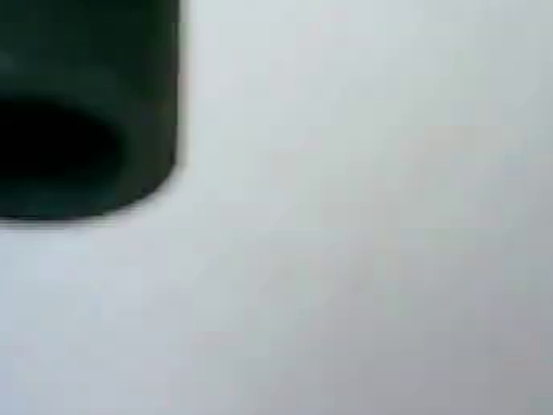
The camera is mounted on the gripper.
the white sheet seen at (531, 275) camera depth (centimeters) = 27.6
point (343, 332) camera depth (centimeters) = 26.3
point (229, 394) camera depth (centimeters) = 25.5
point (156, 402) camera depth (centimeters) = 25.1
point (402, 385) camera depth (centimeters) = 26.4
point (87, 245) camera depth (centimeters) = 25.5
